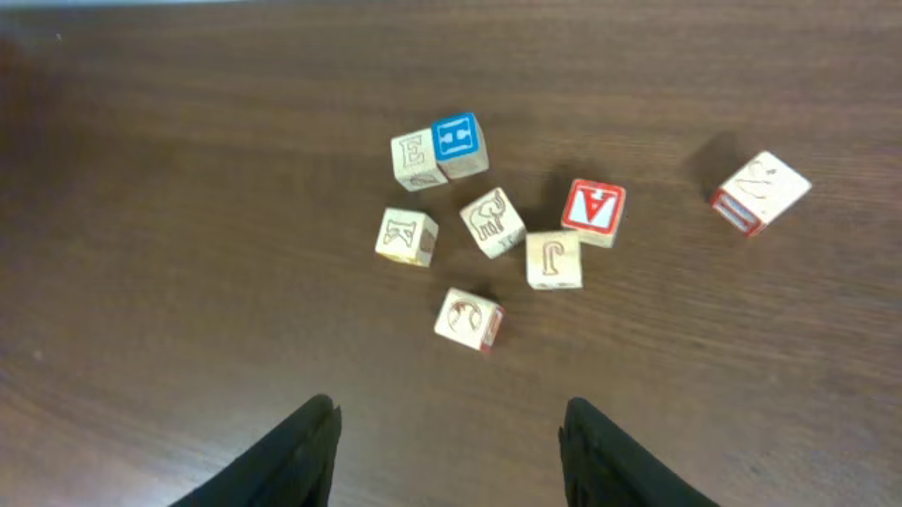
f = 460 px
What left-right shift would put the TCP in line with the elephant drawing @ 486,216? (Unit: inches)
0.9 right
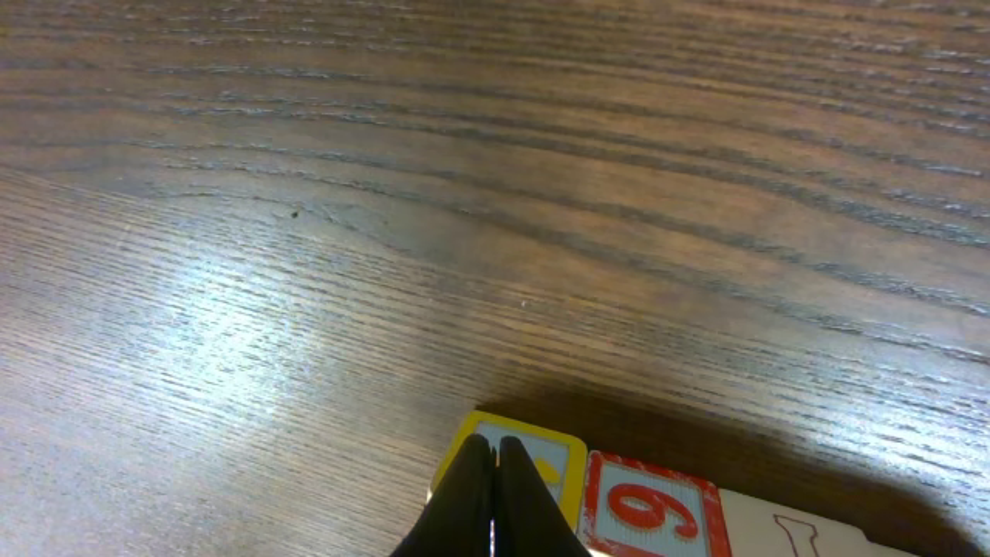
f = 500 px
What left-right shift would put the TCP in line with the yellow-bordered block? (Unit: inches)
0.6 right
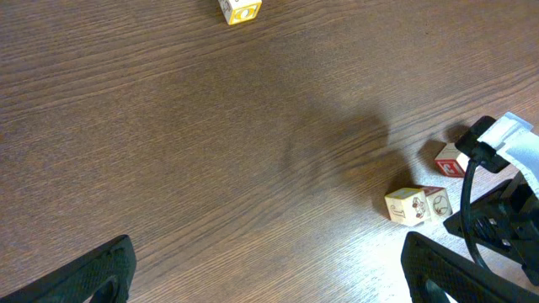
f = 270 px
What left-right shift would put the TCP in line with the yellow-bordered block @ 238,13? (Unit: inches)
1.1 left
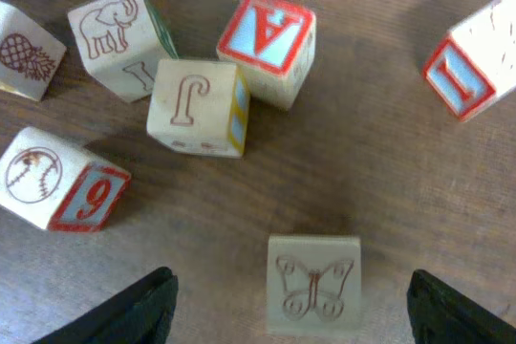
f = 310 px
What left-right shift would put the TCP in line with the elephant drawing @ 105,23? (Unit: inches)
2.9 left
